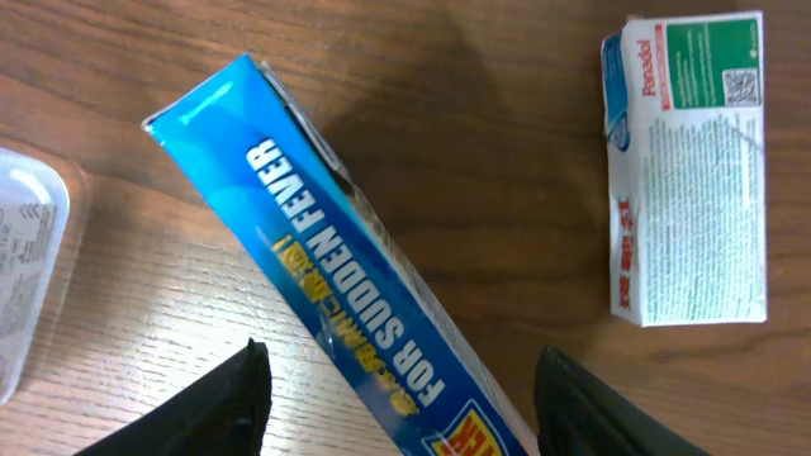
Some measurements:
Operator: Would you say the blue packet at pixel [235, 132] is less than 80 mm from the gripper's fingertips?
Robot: yep
